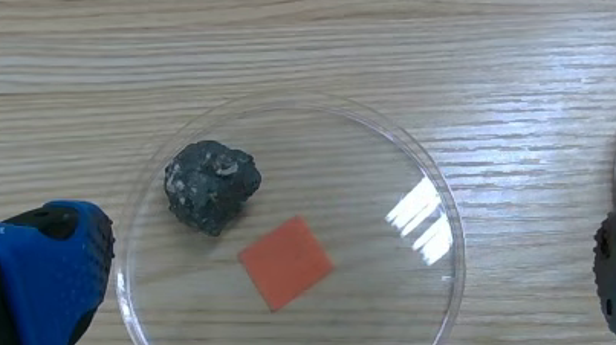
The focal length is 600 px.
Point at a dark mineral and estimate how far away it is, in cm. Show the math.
Position in the image: (211, 185)
Edge pixels: (180, 221), (233, 148)
Apparent span = sqrt((233 - 180)^2 + (221 - 148)^2) = 90 px
Real span ≈ 2.4 cm
Depth = focal length * real span / apparent span = 600 * 2.4 / 90 = 16.0 cm
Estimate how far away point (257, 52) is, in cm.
18.6
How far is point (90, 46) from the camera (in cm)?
18.9
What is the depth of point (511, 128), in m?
0.177
